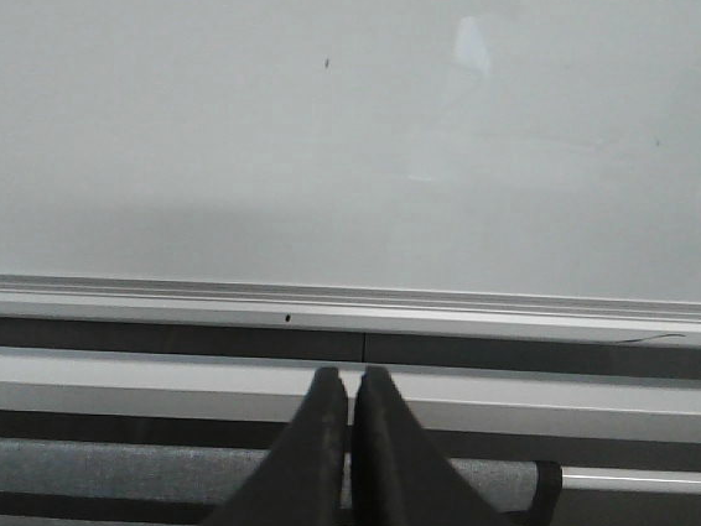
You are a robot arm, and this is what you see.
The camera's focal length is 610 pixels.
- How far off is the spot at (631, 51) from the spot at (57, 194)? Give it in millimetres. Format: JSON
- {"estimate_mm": 203}
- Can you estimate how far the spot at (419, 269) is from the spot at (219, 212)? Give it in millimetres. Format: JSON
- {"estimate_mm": 80}
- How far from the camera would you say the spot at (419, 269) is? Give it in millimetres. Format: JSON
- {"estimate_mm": 239}
